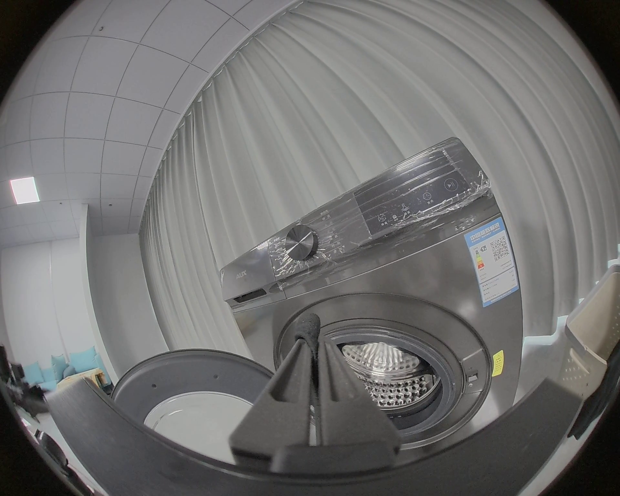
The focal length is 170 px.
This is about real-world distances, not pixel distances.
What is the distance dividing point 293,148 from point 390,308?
0.849m

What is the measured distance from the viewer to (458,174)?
169 mm

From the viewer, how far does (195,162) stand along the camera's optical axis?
121.1cm

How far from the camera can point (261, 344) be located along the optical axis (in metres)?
0.384

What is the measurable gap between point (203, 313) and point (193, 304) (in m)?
0.226

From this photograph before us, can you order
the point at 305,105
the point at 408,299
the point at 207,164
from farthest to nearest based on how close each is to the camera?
the point at 207,164 > the point at 305,105 > the point at 408,299

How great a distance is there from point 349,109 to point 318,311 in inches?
33.82

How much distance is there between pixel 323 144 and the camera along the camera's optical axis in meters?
0.777

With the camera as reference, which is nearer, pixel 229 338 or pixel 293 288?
pixel 293 288

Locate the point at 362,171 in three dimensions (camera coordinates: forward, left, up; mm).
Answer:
(659, -217, 322)

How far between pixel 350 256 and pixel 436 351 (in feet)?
0.717

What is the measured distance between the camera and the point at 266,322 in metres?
0.361

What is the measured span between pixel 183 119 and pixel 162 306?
2.788m

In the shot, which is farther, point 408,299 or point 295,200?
point 295,200

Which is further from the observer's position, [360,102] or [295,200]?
[295,200]

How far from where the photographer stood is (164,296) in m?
1.983

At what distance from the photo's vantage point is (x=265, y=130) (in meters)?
0.902

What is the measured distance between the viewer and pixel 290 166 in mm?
852

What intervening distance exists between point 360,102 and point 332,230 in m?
0.721

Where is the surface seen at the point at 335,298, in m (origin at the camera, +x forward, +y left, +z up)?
(0.280, -0.042, -0.087)

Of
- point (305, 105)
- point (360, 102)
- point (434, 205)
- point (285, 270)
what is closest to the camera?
point (434, 205)

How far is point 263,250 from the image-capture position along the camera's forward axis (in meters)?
0.346

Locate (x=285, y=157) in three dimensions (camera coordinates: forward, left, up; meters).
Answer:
(0.863, 0.140, 0.503)
